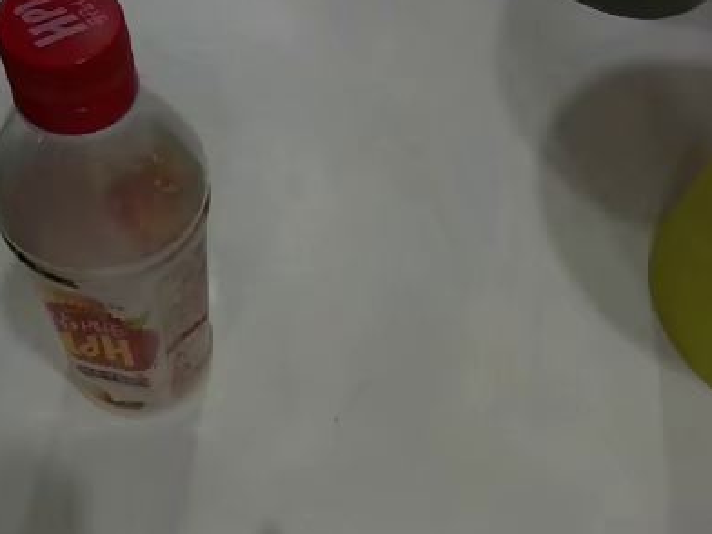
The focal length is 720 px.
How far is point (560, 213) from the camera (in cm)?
40.9
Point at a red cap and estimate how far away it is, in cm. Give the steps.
Location: (62, 51)
Opposite edges: (5, 71), (127, 36)
Size in the image = sqrt((127 - 5)**2 + (71 - 36)**2) = 127 px
Real size ~ 2.9 cm
Distance = focal length * real size / size in the image = 720 * 2.9 / 127 = 16.4 cm
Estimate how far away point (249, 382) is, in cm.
35.1
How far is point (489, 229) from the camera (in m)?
0.40
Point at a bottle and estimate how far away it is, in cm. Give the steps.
Location: (111, 209)
Opposite edges: (5, 236), (195, 142)
Size in the image = sqrt((195 - 5)**2 + (236 - 142)**2) = 212 px
Real size ~ 6.2 cm
Distance = focal length * real size / size in the image = 720 * 6.2 / 212 = 21.1 cm
